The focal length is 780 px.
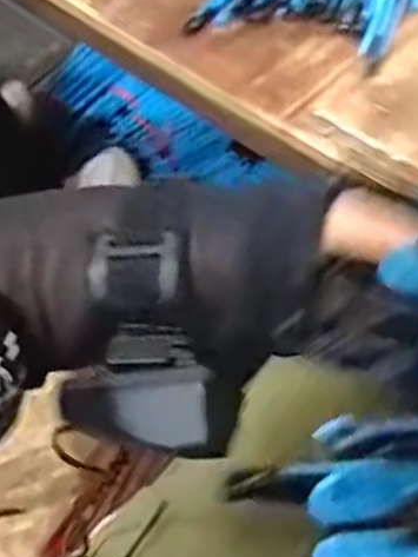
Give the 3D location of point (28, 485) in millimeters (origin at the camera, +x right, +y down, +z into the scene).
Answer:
(-161, 185, 723)

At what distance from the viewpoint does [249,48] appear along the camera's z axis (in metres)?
0.62

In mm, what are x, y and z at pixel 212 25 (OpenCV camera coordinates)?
(3, -209, 628)

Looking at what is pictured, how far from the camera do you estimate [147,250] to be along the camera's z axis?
0.29 meters

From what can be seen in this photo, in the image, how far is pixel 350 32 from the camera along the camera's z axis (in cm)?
58.1

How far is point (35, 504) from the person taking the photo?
2.481 feet

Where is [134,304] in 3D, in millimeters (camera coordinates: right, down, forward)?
(-27, 9, 290)

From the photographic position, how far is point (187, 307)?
29.1 centimetres

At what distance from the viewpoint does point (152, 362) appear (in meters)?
0.30

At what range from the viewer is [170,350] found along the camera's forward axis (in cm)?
29.7

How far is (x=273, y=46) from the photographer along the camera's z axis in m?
0.61

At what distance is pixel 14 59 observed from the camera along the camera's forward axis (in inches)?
71.20
